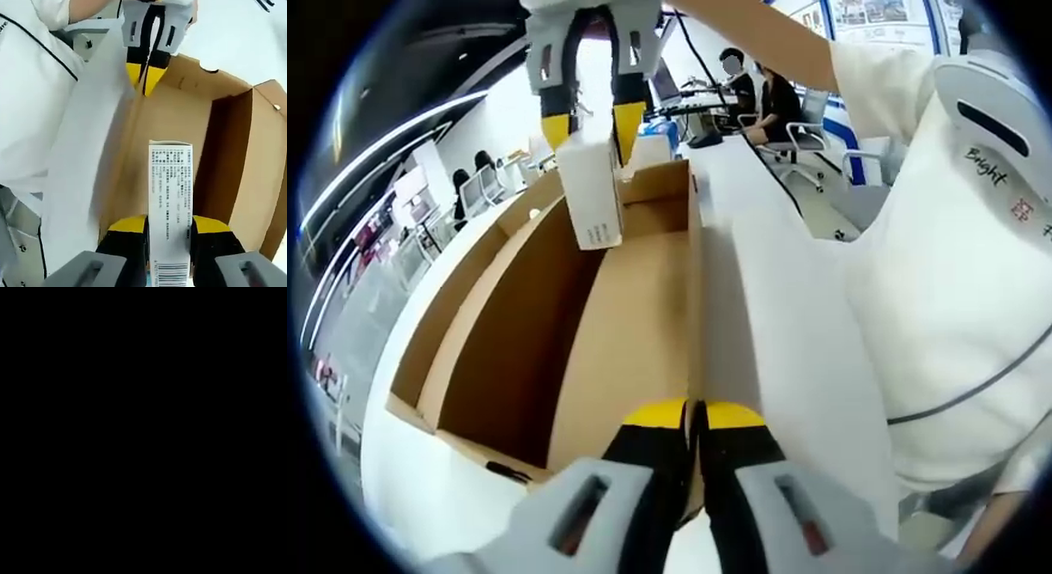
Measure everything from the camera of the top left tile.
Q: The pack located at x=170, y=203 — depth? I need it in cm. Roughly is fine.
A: 9cm.
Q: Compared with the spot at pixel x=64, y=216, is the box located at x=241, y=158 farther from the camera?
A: No.
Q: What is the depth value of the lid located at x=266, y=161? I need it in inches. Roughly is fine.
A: 7in.
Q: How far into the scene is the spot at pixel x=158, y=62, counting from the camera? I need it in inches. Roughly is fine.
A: 7in.
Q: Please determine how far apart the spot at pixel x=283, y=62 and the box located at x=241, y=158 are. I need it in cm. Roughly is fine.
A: 46cm.
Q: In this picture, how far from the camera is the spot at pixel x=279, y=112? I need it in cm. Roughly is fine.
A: 20cm.
